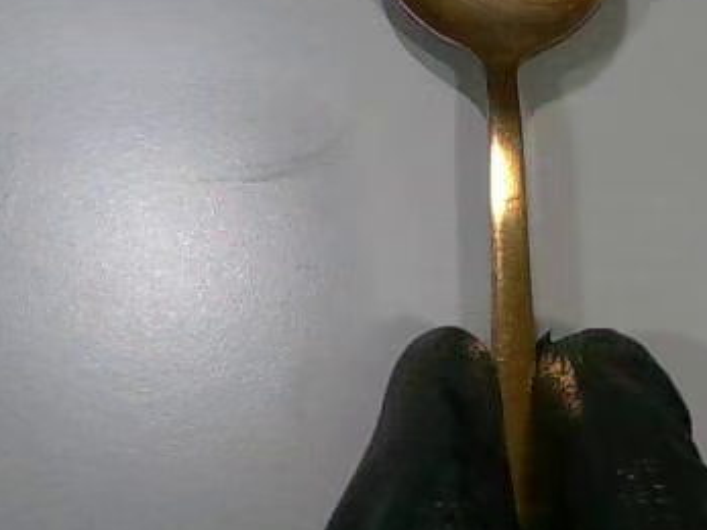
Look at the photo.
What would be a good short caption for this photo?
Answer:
Gold spoon between two black gripper fingers
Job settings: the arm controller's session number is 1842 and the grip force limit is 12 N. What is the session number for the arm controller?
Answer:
1842
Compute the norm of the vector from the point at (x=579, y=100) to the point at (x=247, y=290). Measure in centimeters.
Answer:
5.4cm
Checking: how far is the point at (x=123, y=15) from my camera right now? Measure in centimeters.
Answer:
12.5cm
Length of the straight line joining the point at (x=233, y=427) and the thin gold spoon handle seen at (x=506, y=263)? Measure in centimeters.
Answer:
4.2cm
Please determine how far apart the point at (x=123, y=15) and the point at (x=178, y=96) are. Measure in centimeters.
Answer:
1.5cm
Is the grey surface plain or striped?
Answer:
Plain
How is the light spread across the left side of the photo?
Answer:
There is a bright, soft glare on the left that fades towards the edges.
